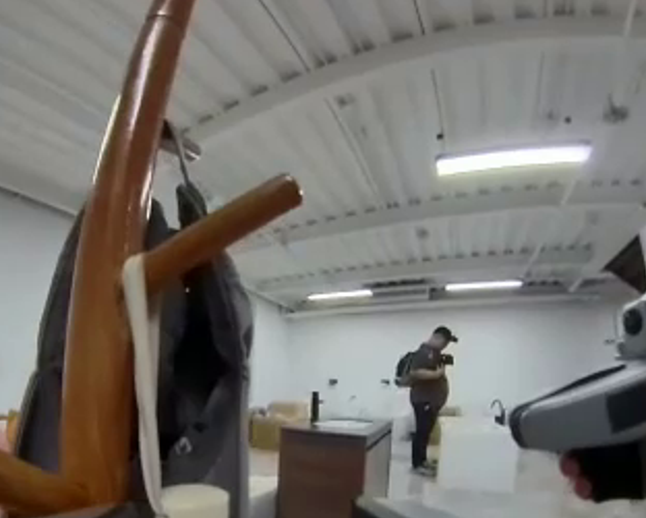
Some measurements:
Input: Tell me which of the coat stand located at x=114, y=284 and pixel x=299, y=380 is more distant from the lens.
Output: Pixel x=299, y=380.
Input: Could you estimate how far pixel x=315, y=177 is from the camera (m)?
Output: 3.18 meters.
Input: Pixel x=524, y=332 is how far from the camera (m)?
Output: 4.71 meters.
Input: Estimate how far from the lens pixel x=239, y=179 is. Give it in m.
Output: 3.11 meters.
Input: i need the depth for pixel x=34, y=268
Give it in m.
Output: 2.30 meters.
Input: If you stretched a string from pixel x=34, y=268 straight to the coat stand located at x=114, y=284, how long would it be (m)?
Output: 3.46 meters.
